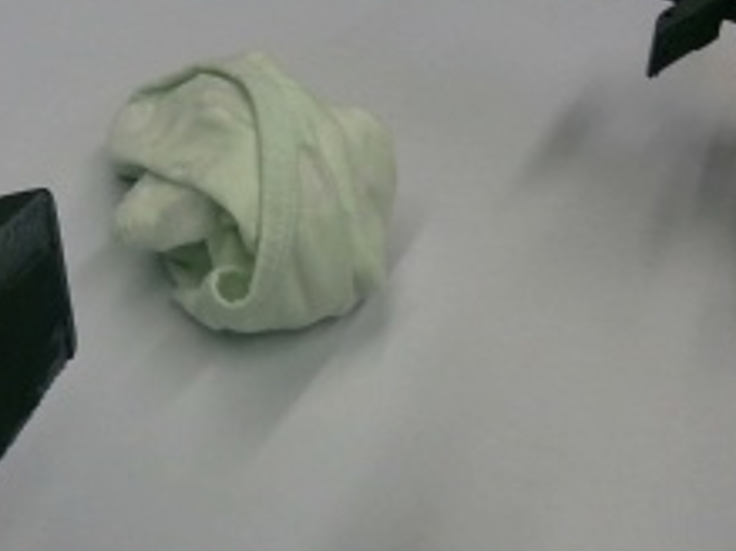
Taking depth into account, what's the distance between point 488,425 and point 636,381? In cm, please.
5.9
Point 105,391 to point 179,341, how far? In cm, please.
2.7
what's the gap in depth from point 488,425 to point 525,320
In cm, please.
3.6
What distance separates point 105,391 from the camera? In cm, please.
20.8
Depth to point 398,324, please. In cm, please.
24.7
